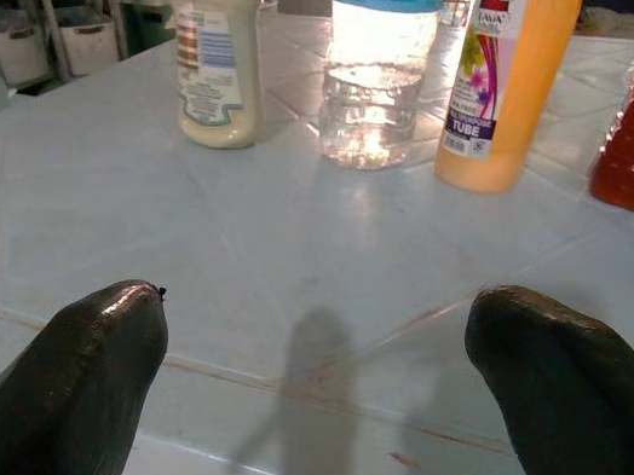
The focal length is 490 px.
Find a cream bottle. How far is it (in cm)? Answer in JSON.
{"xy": [219, 84], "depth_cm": 31.7}
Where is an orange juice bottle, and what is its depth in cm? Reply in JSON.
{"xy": [520, 29], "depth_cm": 25.2}
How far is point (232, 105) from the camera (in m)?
0.326
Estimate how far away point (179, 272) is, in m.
0.235
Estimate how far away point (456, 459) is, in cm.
16.2
